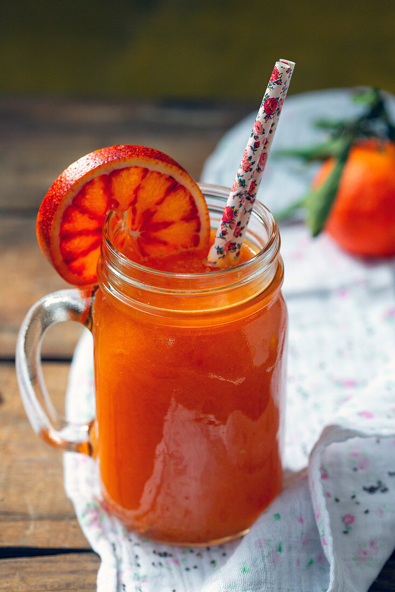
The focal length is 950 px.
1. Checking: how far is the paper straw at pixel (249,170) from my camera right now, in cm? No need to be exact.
Looks like 36 centimetres.
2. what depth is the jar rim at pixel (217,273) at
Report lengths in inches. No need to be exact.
Roughly 14 inches from the viewpoint.
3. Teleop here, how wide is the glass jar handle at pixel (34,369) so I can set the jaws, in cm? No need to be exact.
It's about 4 centimetres across.
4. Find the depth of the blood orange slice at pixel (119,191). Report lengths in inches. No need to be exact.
Roughly 14 inches.
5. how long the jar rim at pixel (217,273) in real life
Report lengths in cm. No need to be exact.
7 centimetres end to end.
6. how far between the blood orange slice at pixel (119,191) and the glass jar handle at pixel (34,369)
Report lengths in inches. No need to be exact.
Best guess: 4 inches.
